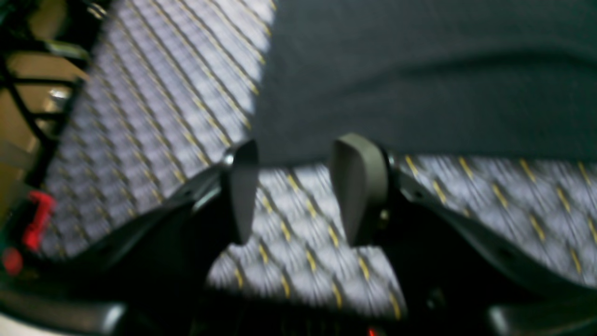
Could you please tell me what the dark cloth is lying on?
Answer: A silvery, diamond-patterned surface.
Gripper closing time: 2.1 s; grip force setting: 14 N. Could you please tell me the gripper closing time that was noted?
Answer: 2.1 s
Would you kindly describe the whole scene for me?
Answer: A plain dark cloth lies on a silvery surface with a diamond pattern. Two black gripper fingers reach in from the bottom of the view. The left edge is blurry, with some dark shapes and a small red object.
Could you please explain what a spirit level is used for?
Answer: It is used to check whether a surface is perfectly horizontal or vertical.
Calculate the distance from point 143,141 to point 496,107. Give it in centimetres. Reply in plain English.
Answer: It's about 35.3 centimetres.
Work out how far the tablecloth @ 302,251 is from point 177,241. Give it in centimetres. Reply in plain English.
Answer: 14.0 centimetres or so.
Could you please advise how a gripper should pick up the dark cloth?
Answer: Pinch an edge and lift gently.
